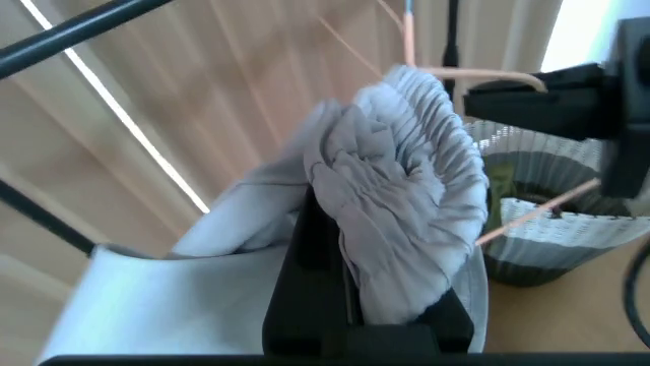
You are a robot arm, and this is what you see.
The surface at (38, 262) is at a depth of 0.784m.
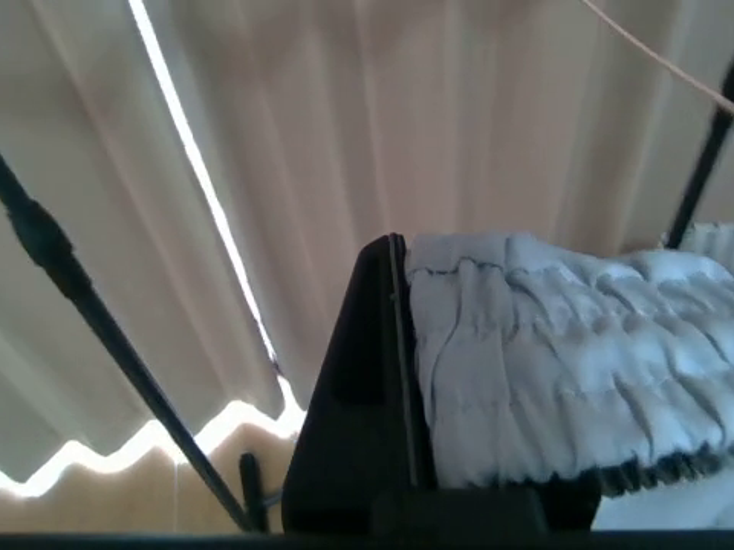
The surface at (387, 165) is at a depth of 0.805m.
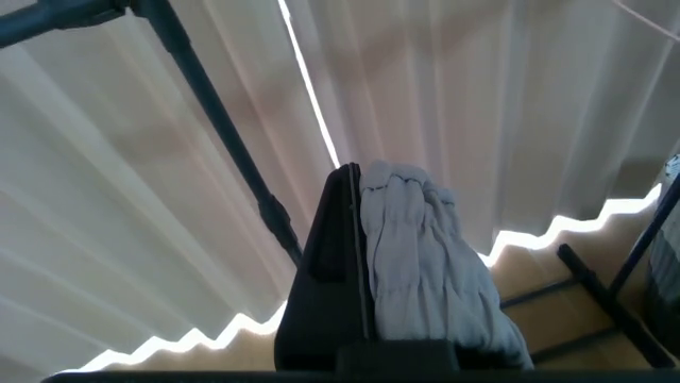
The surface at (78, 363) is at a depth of 1.233m.
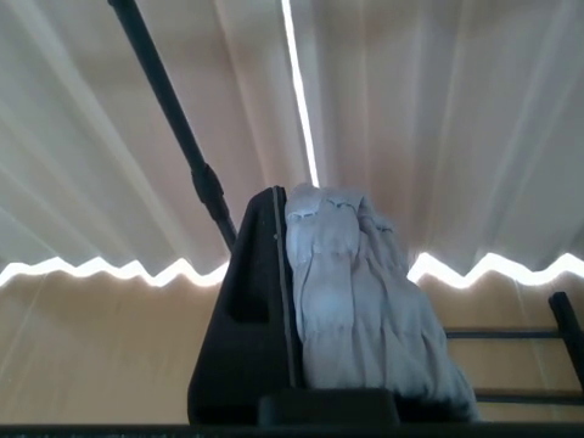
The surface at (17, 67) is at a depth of 0.717m.
